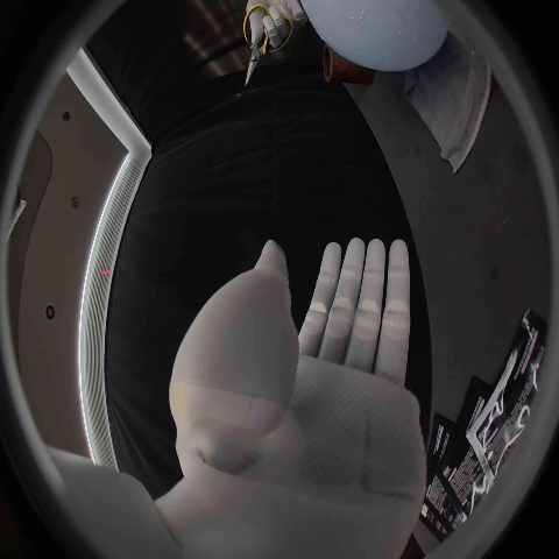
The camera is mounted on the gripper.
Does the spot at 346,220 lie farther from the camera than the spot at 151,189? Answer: No.
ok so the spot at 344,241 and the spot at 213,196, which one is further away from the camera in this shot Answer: spot at 213,196
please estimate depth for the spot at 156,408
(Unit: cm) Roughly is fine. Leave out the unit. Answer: 56
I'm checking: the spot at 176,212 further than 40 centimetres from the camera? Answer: Yes.
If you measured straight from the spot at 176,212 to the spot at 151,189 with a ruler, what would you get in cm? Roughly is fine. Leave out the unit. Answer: 46
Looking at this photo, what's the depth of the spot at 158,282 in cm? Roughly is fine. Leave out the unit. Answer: 69
